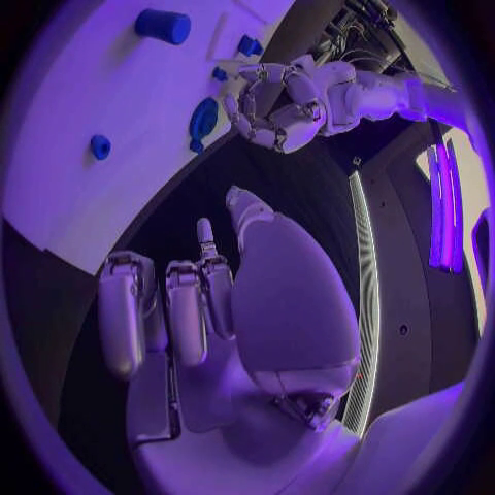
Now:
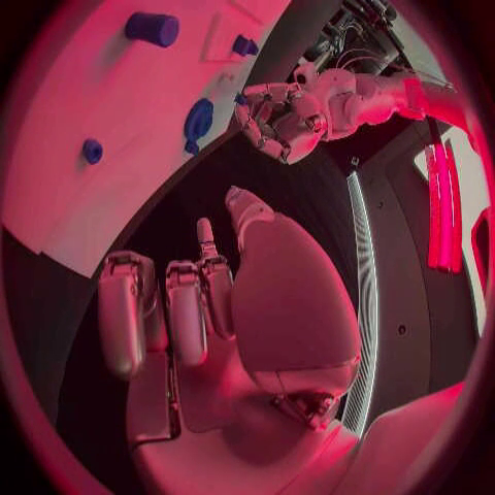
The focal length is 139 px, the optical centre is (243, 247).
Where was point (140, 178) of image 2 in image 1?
[145, 176]
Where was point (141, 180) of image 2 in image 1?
[146, 178]
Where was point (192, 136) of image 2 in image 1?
[197, 135]
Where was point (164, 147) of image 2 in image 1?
[169, 146]
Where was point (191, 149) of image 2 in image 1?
[195, 147]
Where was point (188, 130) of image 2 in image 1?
[193, 129]
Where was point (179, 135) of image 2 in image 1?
[185, 134]
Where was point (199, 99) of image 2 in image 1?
[205, 98]
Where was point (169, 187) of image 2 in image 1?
[173, 186]
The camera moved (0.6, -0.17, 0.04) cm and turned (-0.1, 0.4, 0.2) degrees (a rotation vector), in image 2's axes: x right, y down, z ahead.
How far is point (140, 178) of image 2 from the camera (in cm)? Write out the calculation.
Same point in image 1: (145, 176)
Lens distortion: too large to triangulate
Estimated depth: about 15.1 cm
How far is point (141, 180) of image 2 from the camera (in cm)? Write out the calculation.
Same point in image 1: (146, 178)
Lens distortion: too large to triangulate
Estimated depth: about 15.5 cm
